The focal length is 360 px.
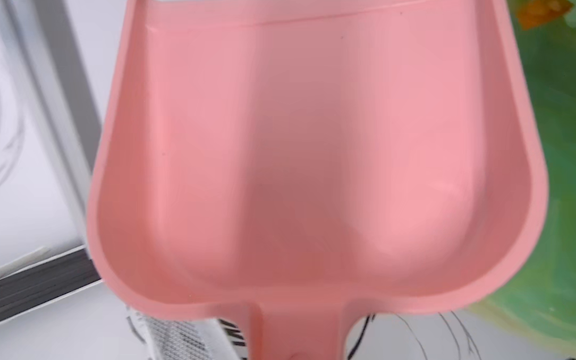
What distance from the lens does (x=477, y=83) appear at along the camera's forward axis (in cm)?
12.8

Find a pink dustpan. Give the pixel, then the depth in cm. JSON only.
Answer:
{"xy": [315, 142], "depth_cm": 14.0}

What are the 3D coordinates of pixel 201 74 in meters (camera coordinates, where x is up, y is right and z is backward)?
(0.040, -0.035, -0.153)

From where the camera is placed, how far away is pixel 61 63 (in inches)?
13.69

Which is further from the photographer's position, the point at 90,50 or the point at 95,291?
the point at 95,291

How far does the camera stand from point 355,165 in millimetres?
134

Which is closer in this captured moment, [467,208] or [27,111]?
[467,208]

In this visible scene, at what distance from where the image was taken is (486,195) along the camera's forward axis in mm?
115

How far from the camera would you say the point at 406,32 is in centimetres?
14.3

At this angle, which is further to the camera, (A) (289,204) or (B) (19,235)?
(B) (19,235)

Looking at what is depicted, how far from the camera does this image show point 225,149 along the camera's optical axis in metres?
0.145

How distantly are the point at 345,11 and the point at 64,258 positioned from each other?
1.394ft

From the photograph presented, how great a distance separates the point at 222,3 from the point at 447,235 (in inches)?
4.99

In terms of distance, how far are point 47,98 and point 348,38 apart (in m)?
0.304

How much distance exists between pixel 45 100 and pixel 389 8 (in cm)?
31.9

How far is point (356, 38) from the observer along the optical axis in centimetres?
14.8

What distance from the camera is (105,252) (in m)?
0.109

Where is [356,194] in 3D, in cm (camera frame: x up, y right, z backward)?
(-0.6, 2.6, -13.2)
